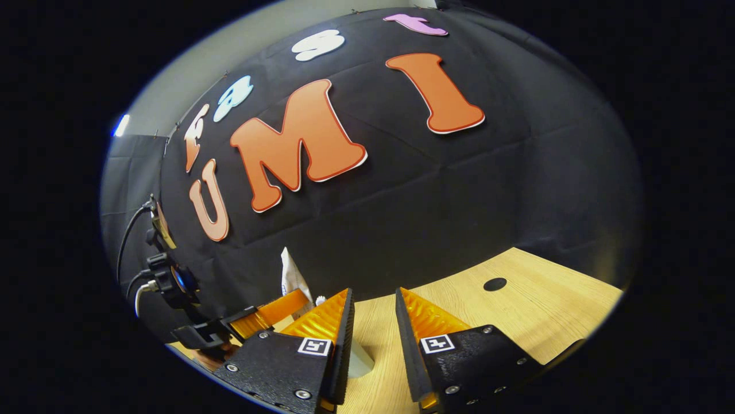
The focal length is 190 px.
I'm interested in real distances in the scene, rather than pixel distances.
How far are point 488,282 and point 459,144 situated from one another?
364 mm

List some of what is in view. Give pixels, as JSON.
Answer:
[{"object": "cup", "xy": [359, 362]}, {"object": "toothbrush", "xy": [320, 299]}]

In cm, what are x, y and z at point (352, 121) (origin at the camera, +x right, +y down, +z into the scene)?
(-3.9, -24.4, 38.7)

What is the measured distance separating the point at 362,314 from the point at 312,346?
1.387 feet

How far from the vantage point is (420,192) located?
1.314 ft

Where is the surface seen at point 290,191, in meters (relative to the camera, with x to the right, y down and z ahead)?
(-0.205, -0.059, 0.448)

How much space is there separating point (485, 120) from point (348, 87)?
1.176 ft

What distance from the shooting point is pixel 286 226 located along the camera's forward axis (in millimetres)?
472

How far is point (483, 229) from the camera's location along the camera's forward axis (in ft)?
1.300

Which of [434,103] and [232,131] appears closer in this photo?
[434,103]

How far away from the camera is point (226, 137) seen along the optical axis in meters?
0.450

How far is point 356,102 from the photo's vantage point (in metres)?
0.375

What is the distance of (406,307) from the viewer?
108mm

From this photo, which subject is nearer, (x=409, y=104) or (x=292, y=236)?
(x=409, y=104)

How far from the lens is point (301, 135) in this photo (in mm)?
409

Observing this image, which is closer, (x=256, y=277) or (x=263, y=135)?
(x=263, y=135)

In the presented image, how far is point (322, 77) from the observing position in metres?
0.371

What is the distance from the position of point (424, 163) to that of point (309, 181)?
0.912ft
